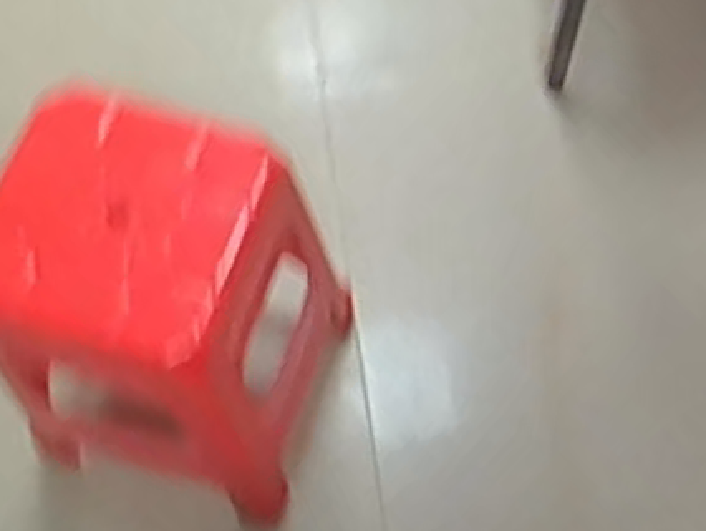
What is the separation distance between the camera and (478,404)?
1.565 meters

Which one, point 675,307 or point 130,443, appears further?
point 675,307

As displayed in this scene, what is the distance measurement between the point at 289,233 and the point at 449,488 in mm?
570

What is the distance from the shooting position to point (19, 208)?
1051 mm

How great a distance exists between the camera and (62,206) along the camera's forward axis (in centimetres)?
104.6

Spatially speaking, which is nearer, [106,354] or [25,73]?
[106,354]

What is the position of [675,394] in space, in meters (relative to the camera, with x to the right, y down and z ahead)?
(0.518, 0.206, 1.548)

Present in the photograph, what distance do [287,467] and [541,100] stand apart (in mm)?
745

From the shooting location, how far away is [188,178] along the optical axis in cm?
105.9

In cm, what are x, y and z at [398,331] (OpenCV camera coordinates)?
(7.3, 10.5, 158.0)

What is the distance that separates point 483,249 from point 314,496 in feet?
1.662

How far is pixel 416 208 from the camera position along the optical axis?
1.660 metres

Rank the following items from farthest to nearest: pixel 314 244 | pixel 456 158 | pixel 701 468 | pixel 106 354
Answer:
pixel 456 158
pixel 701 468
pixel 314 244
pixel 106 354

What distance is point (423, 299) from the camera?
1.603 metres

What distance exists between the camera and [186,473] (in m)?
1.297

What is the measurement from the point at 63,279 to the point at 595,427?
0.889m

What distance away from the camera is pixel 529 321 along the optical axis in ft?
5.285

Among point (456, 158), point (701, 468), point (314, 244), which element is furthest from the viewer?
point (456, 158)

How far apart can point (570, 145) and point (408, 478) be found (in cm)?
61.9

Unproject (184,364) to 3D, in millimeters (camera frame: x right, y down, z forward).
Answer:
(-170, 101, 1021)

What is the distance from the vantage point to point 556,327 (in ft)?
5.268

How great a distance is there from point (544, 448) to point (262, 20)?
2.866 ft

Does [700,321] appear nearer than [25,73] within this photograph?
Yes
